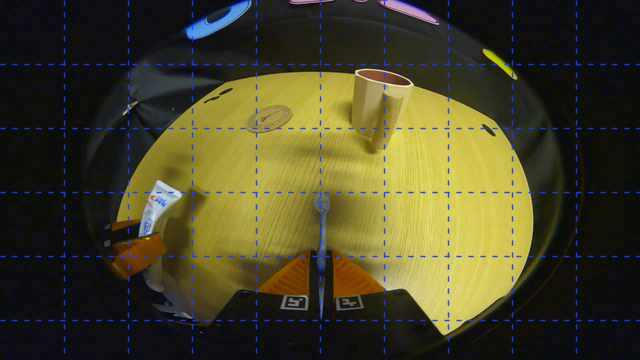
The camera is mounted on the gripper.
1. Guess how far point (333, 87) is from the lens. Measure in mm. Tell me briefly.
Around 328 millimetres.
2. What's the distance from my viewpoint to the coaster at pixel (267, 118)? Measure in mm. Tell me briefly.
Looks like 269 millimetres.
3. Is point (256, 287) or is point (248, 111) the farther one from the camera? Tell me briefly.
My answer is point (248, 111).
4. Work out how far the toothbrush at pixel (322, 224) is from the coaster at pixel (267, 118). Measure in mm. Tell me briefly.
approx 238 millimetres
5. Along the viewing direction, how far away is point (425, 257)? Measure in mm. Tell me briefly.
Estimated at 134 millimetres.
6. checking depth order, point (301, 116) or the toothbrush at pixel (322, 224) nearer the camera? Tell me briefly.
Going with the toothbrush at pixel (322, 224).
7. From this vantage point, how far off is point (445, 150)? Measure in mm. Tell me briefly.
About 207 millimetres from the camera.
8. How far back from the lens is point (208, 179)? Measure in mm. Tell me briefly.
Around 209 millimetres.
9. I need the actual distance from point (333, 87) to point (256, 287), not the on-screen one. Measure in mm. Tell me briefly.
Estimated: 457 millimetres.
